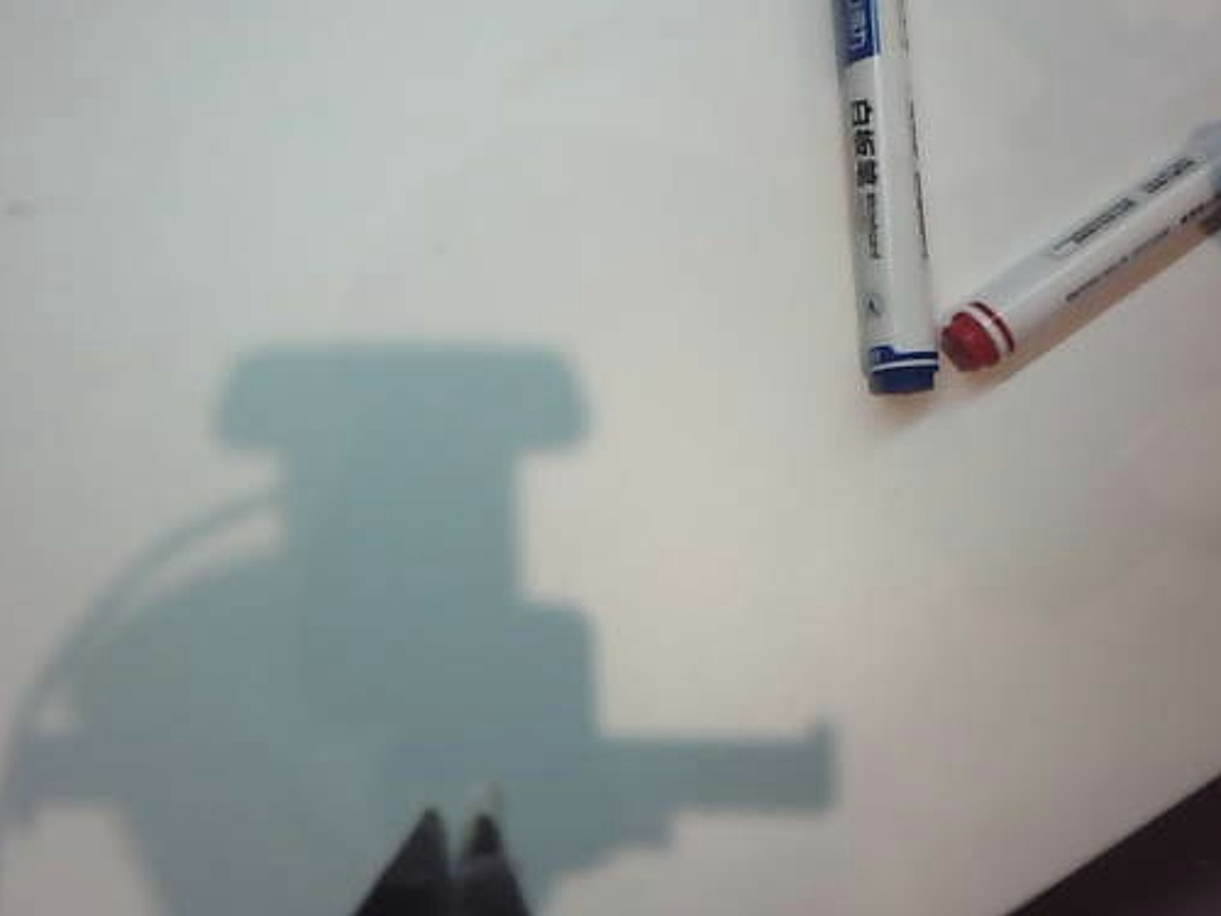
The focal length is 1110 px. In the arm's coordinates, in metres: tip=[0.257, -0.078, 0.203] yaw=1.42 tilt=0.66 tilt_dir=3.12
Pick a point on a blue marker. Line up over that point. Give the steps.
Blue marker: pixel (875, 96)
Going straight down, the gripper lands at: (591, 674)
Gap right in the picture ≈ 0.066 m
Gap up in the picture ≈ 0.139 m
Picture right, in the arm's axes = (cos(yaw), sin(yaw)) = (cos(1.42), sin(1.42)) = (0.150, 0.989)
Picture up, in the arm's axes = (-sin(yaw), cos(yaw)) = (-0.989, 0.150)
Move = gap right × picture right + gap up × picture up = 0.066 × (0.150, 0.989) + 0.139 × (-0.989, 0.150) = (-0.128, 0.086) m
New position = tip + move = (0.257, -0.078) + (-0.128, 0.086) = (0.129, 0.008) m
Length of the move = √((-0.128)² + 0.086²) = 0.154 m
Lined up before moving (within 0.02 m)? 0.154 ≥ 0.02, so no
